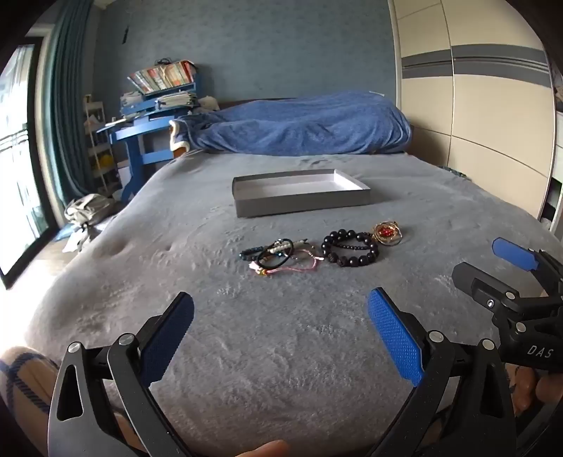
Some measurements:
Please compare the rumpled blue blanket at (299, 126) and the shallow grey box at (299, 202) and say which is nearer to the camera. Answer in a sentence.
In the comparison between the rumpled blue blanket at (299, 126) and the shallow grey box at (299, 202), the closer to the camera is the shallow grey box.

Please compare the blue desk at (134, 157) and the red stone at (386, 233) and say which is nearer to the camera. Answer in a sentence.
In the comparison between the blue desk at (134, 157) and the red stone at (386, 233), the closer to the camera is the red stone.

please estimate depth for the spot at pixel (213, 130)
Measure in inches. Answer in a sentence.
The spot at pixel (213, 130) sits 42.4 inches from the camera.

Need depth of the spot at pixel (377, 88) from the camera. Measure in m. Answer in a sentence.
From the lens, the spot at pixel (377, 88) is about 1.657 meters away.

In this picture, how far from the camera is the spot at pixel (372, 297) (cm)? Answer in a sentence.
In this image, the depth of the spot at pixel (372, 297) is roughly 10.8 centimeters.

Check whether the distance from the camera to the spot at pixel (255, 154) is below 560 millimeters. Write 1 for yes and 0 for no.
0

